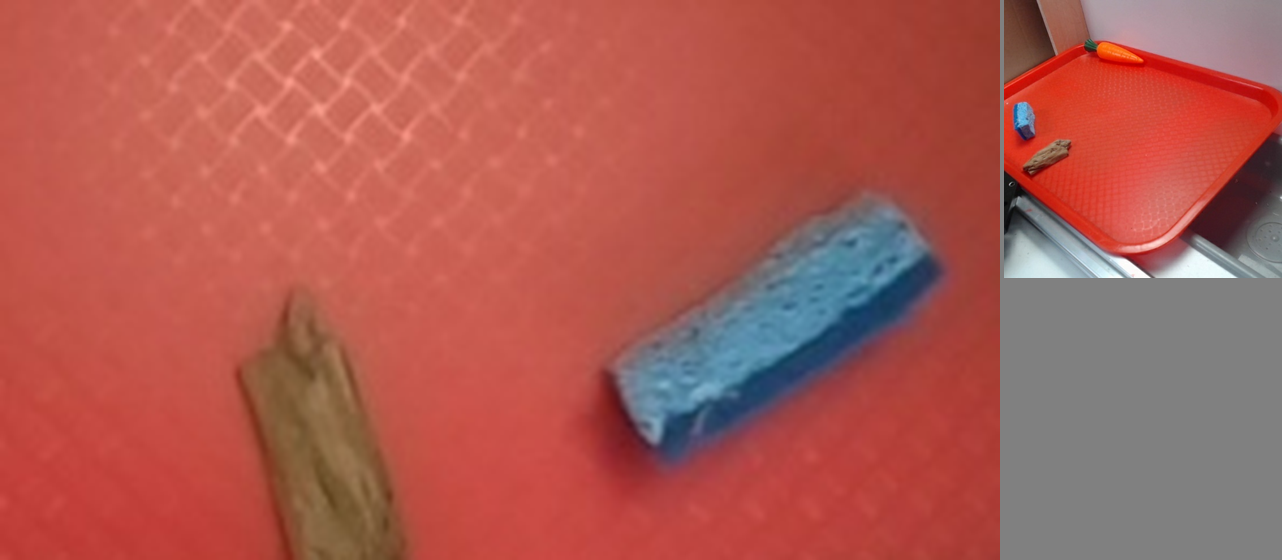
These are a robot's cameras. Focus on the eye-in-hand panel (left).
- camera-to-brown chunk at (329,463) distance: 28.0 cm
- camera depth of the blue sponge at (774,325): 27.3 cm
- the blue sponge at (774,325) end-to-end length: 7.0 cm
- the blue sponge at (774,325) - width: 2.4 cm
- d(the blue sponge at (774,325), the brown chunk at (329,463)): 9.0 cm
